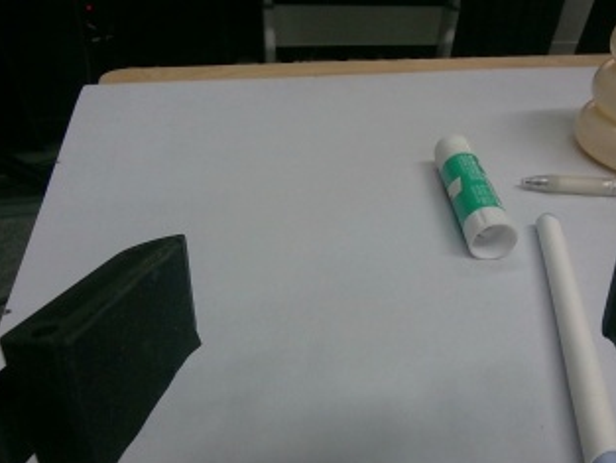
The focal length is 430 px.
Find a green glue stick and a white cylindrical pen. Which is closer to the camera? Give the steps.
Green glue stick: pixel (487, 225), depth: about 21.4 cm
White cylindrical pen: pixel (589, 391), depth: about 16.1 cm
Depths: 16.1 < 21.4
Closer: white cylindrical pen
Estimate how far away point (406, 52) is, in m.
1.926
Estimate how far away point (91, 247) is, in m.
0.209
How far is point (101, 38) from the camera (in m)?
1.543
